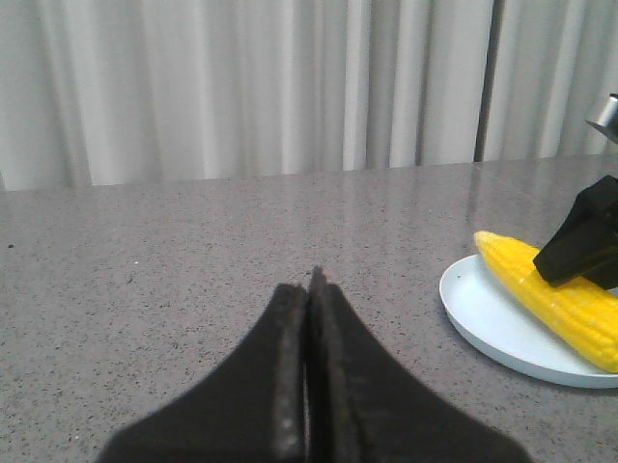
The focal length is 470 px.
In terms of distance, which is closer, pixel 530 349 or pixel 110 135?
pixel 530 349

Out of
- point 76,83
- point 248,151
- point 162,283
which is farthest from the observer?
point 248,151

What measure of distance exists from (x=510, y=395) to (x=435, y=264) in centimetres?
19.0

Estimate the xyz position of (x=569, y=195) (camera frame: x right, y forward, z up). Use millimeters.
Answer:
(382, 703, 22)

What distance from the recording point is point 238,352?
86mm

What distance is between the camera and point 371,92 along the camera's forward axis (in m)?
0.801

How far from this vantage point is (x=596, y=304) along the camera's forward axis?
0.361 meters

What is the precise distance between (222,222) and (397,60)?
1.331 feet

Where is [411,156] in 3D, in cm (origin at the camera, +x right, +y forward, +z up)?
(18.3, 85.1, 9.6)

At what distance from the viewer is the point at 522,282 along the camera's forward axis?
15.85 inches

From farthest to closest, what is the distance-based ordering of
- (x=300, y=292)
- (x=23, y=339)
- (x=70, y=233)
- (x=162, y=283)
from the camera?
(x=70, y=233) → (x=162, y=283) → (x=23, y=339) → (x=300, y=292)

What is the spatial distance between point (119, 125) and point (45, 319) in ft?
1.284

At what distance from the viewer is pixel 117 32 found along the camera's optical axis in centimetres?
69.4

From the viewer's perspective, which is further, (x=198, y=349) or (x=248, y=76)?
(x=248, y=76)

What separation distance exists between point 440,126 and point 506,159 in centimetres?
14.1

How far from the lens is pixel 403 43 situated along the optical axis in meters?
0.771

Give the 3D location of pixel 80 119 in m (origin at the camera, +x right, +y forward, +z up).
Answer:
(-0.352, 0.733, 0.140)

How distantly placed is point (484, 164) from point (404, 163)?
143 millimetres

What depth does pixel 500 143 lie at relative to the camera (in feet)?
2.853

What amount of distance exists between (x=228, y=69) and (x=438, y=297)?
19.21 inches

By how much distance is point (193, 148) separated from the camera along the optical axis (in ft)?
2.555

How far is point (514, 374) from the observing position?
355 mm

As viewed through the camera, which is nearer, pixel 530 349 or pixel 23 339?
pixel 530 349
